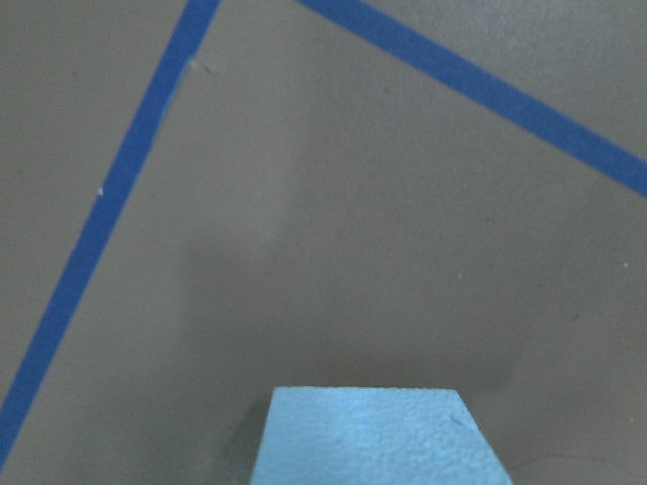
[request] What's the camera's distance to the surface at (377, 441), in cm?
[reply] 12.7 centimeters
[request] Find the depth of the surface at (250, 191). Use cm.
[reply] 17.6 centimeters
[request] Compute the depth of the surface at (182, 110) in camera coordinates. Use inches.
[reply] 6.9 inches
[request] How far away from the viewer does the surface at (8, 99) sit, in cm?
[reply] 17.7 centimeters
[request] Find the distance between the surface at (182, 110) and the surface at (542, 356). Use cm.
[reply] 16.5 centimeters
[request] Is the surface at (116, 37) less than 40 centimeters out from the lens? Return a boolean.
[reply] true
